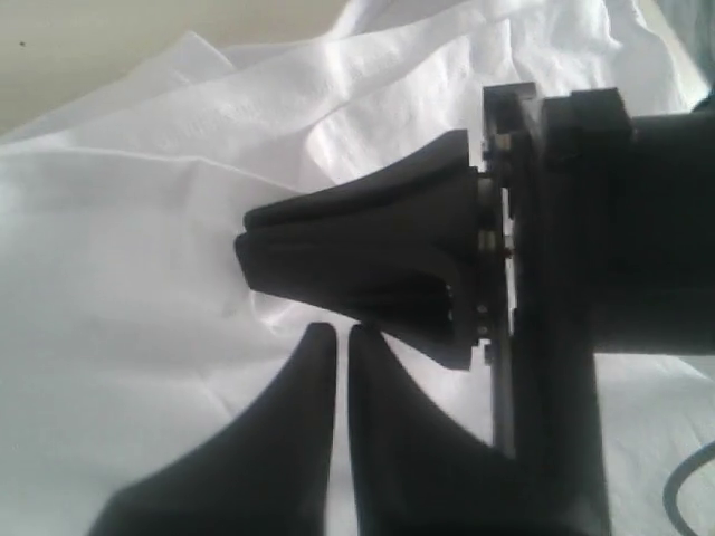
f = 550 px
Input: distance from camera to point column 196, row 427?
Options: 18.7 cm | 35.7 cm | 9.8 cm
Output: 18.7 cm
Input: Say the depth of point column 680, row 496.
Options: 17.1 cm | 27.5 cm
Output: 27.5 cm
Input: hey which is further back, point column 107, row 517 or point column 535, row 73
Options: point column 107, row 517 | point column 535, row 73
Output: point column 535, row 73
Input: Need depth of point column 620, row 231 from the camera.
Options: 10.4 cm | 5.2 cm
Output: 10.4 cm
